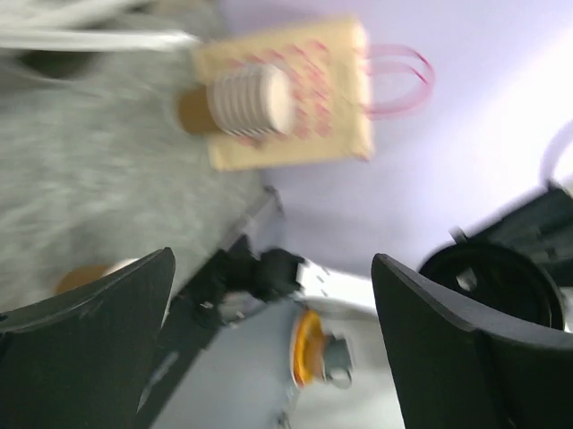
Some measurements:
Operator: Out of the surface at column 357, row 374 and the surface at column 349, row 290, which one is the farther away?
Robot: The surface at column 357, row 374 is the more distant one.
Operator: Is the surface at column 500, row 273 further back in the scene than the surface at column 209, row 346? Answer yes or no.
Robot: no
Operator: What's the camera's distance to the surface at column 552, row 333?
Robot: Roughly 0.066 m.
Operator: How long would a straight line from the surface at column 416, row 260 to the surface at column 490, row 264 be?
Robot: Straight line: 0.593 m.
Operator: The surface at column 490, row 264 vs the surface at column 416, row 260: is the first one farther from the camera? Answer yes or no.
Robot: no
